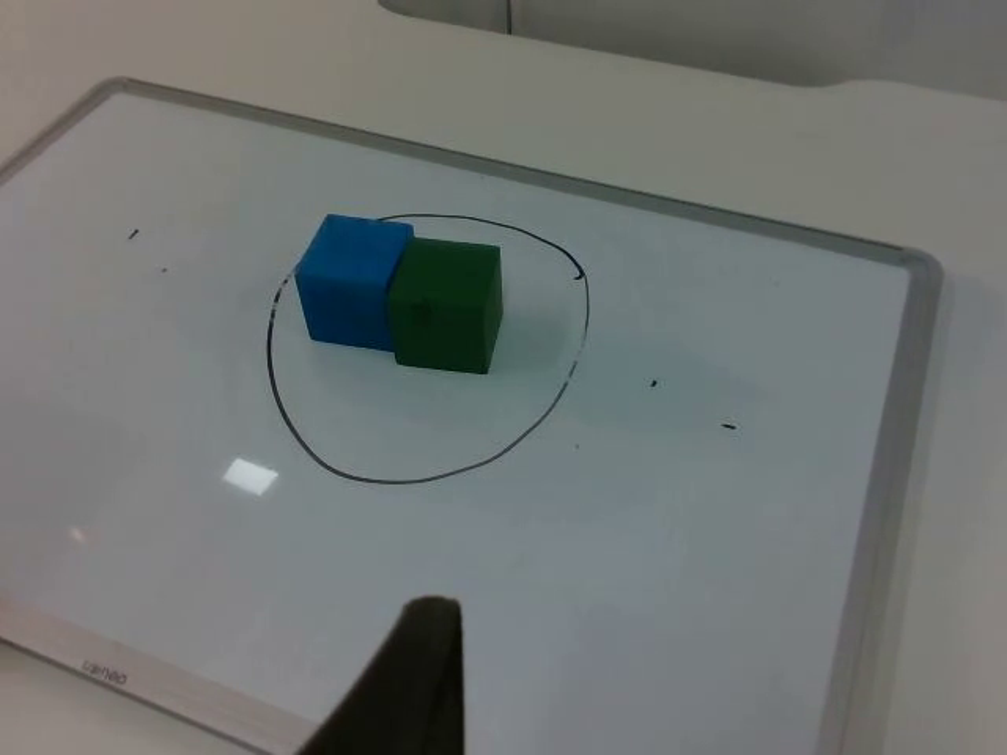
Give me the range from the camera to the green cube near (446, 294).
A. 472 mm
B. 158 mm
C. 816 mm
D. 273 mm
A. 472 mm
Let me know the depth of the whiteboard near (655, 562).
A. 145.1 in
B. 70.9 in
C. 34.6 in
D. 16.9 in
D. 16.9 in
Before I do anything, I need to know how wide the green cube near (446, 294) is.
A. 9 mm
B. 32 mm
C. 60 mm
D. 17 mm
C. 60 mm
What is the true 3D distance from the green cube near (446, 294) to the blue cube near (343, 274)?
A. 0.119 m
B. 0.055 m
B. 0.055 m
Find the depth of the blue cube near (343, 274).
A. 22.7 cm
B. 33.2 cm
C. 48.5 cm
C. 48.5 cm
